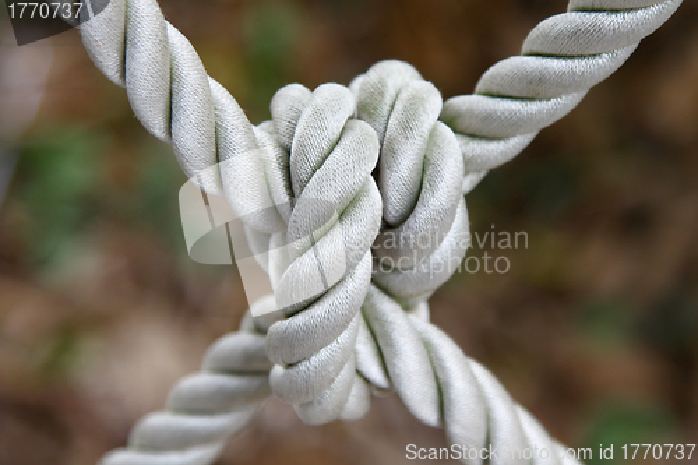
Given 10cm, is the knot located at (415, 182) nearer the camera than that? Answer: no
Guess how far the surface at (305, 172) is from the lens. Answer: Along the camera's viewing axis, the surface at (305, 172) is 15.6cm out.
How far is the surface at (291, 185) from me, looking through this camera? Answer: From the lens, the surface at (291, 185) is about 16.3cm away.
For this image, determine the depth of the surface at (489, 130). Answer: The camera sees the surface at (489, 130) at a depth of 17.5cm.
